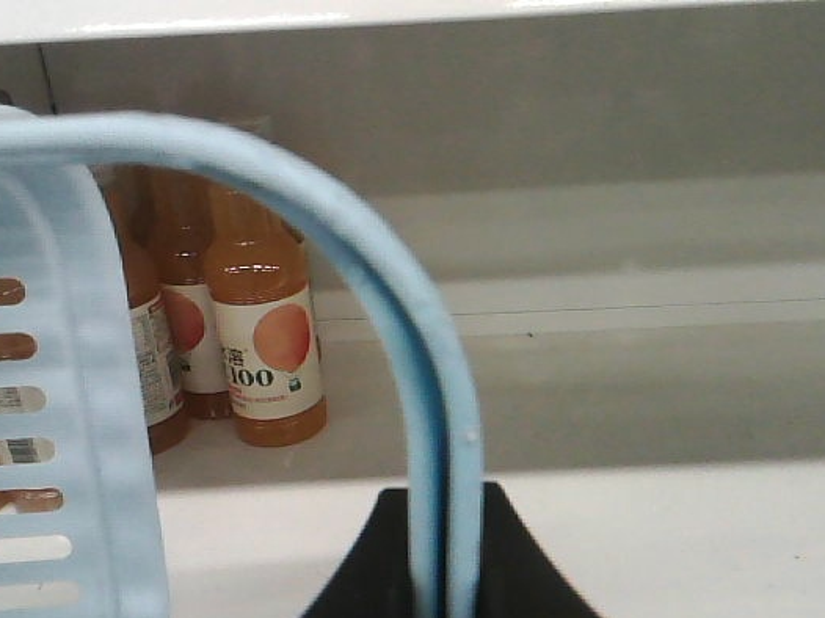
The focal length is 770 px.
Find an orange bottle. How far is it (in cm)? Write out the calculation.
Pixel: (254, 262)
Endpoints: (216, 319), (311, 306)
Size in the image = √((311 − 216)² + (319 − 306)²) = 96 px
Actual size ≈ 5.8 cm
Depth = focal length × actual size / size in the image = 770 × 5.8 / 96 = 46.5 cm
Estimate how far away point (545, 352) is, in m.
0.620
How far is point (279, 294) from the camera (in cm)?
47.0
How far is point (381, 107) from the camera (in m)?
0.590
